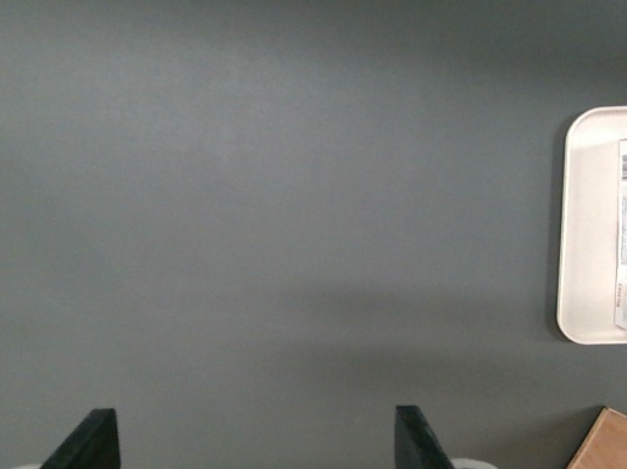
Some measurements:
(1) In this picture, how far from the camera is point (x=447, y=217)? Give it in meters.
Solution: 0.552 m
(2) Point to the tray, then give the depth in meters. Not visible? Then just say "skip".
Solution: (x=589, y=227), 0.552 m
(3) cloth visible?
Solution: No
